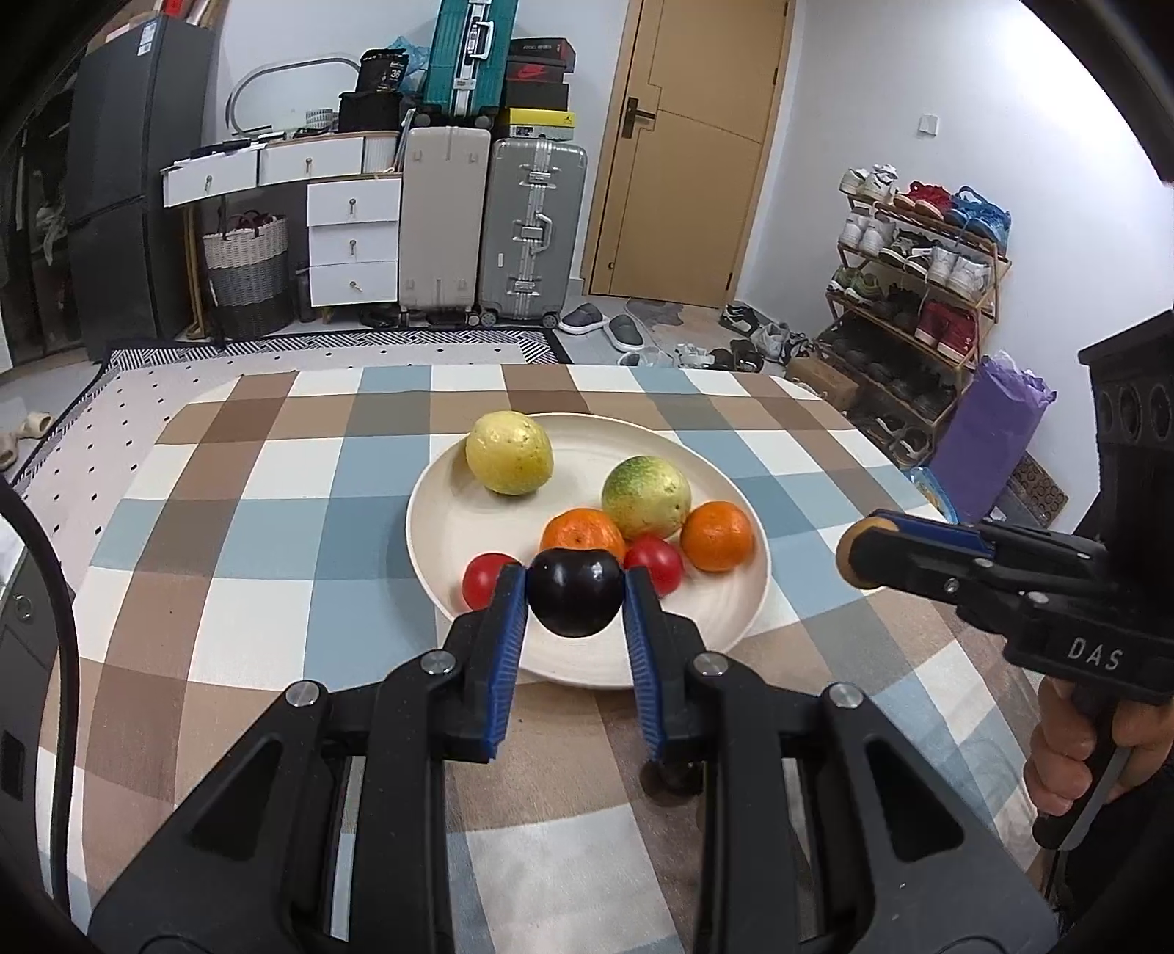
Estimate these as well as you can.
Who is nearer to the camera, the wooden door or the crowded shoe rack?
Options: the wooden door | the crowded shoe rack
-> the crowded shoe rack
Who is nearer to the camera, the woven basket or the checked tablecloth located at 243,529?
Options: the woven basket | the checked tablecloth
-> the checked tablecloth
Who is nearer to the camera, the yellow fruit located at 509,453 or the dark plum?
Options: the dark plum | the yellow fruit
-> the dark plum
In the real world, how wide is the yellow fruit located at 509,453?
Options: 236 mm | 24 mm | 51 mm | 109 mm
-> 51 mm
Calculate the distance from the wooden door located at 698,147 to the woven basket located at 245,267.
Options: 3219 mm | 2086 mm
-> 2086 mm
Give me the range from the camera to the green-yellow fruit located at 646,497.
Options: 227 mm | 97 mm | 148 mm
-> 227 mm
